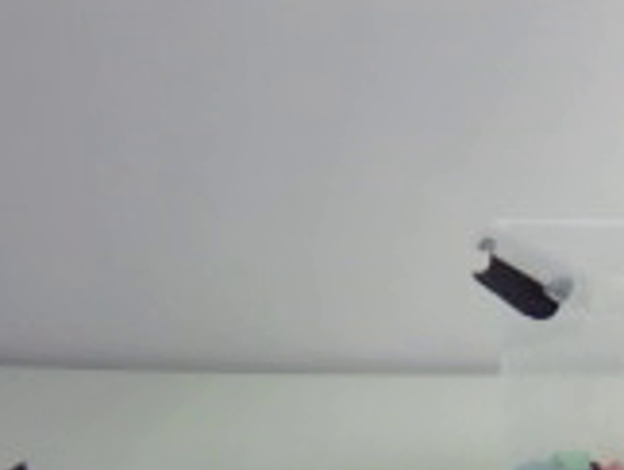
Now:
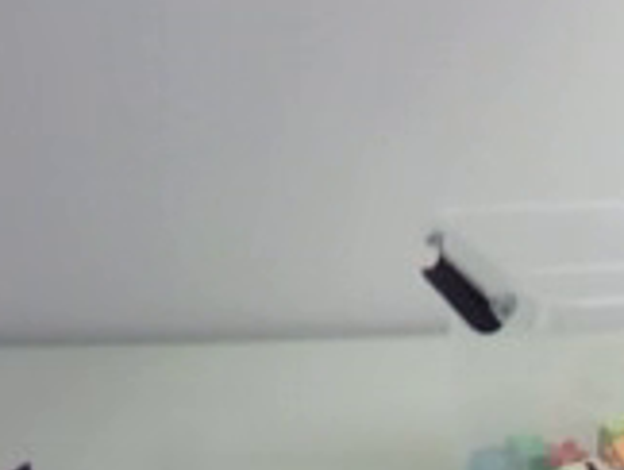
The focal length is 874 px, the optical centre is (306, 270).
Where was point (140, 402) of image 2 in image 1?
[177, 420]
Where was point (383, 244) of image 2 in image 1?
[429, 274]
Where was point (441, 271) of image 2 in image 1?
[492, 271]
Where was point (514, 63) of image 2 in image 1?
[562, 100]
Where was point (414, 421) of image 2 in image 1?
[455, 447]
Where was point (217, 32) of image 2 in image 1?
[271, 59]
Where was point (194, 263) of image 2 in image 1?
[238, 290]
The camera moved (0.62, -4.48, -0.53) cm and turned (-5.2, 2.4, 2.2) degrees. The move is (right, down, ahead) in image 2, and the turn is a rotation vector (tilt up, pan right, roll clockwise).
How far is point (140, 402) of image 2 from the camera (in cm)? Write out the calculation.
In image 1: (177, 420)
Lens distortion: small
With the camera's turn undone = (177, 420) rotated by (5.2, -2.4, -2.2) degrees = (145, 346)
Disparity in y = 346 - 402 = -56 px
Pixels from centre = 346 - 270 = 76 px
Depth = (focal length · move down - pixels from centre · move ahead) / disparity = (874 · (-4.48) - 76 · (-0.53)) / (-56) = (-3915.52 - (-40.28)) / (-56) = -3875.24 / (-56) = 69.2 cm
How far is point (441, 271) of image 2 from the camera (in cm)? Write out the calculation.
In image 1: (492, 271)
Lens distortion: small
With the camera's turn undone = (492, 271) rotated by (5.2, -2.4, -2.2) degrees = (453, 185)
Disparity in y = 185 - 271 = -86 px
Pixels from centre = 185 - 270 = -85 px
Depth = (focal length · move down - pixels from centre · move ahead) / disparity = (874 · (-4.48) - (-85) · (-0.53)) / (-86) = (-3915.52 - 45.05) / (-86) = -3960.57 / (-86) = 46.1 cm
